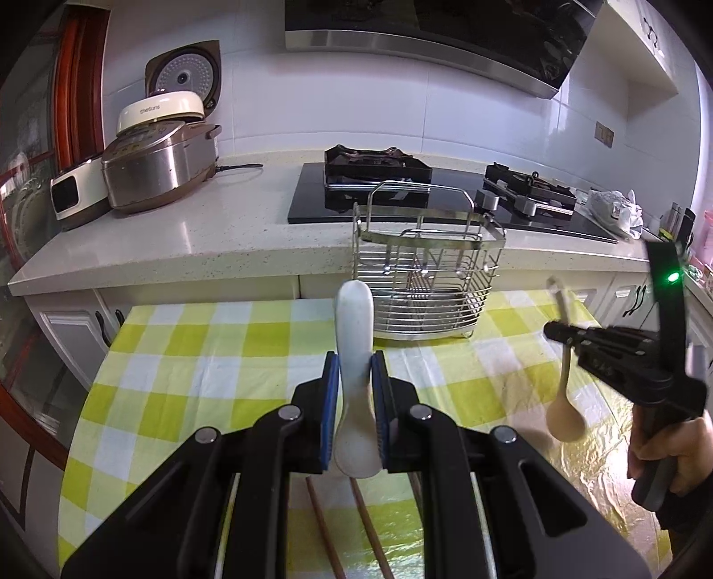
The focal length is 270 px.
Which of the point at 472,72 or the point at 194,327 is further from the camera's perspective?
the point at 472,72

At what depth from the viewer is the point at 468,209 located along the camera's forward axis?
0.45 meters

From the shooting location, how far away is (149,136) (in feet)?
1.20

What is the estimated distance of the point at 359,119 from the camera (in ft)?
2.39

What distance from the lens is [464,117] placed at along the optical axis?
740 mm

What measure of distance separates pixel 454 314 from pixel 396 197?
26.2 centimetres

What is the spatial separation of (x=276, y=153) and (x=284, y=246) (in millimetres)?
600

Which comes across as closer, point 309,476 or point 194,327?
point 309,476

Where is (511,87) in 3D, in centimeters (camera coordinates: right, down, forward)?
(56.2, -73.9, 66.1)

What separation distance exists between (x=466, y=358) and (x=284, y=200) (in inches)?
15.25

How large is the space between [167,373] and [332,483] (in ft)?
0.75

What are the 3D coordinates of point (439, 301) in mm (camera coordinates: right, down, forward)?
(98, 9, 309)

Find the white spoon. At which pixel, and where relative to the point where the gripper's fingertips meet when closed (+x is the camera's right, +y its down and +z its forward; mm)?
(354,339), offset (0, -15, -11)

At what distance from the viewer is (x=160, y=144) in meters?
0.38

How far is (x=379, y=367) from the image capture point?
0.11m

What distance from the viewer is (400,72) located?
0.64m

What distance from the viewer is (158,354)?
28.5 cm

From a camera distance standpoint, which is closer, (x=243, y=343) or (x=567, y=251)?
(x=243, y=343)
